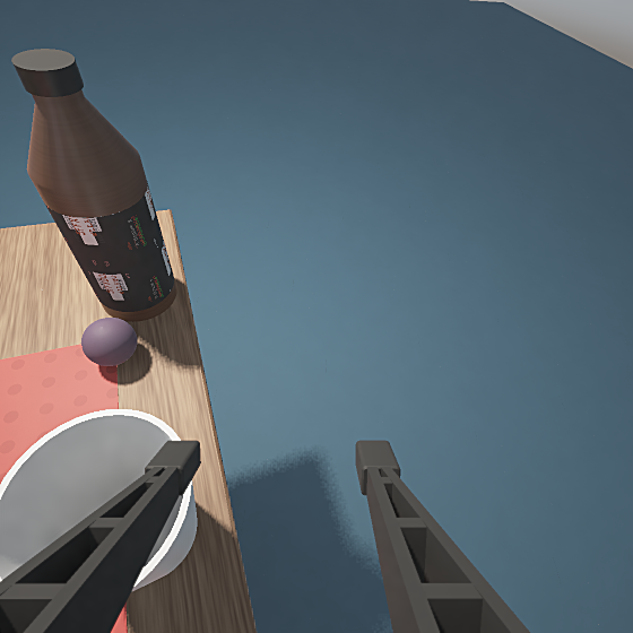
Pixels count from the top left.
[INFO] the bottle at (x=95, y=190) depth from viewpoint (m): 0.23
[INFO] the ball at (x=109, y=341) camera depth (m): 0.28
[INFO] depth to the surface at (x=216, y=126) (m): 1.90
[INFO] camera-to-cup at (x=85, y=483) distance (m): 0.20
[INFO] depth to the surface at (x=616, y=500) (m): 0.98
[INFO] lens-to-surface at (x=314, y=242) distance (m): 1.45
